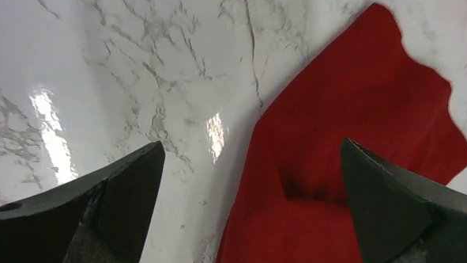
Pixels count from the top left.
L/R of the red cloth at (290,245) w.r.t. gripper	Right
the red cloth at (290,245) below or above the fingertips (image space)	Below
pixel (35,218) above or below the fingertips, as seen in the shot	Below
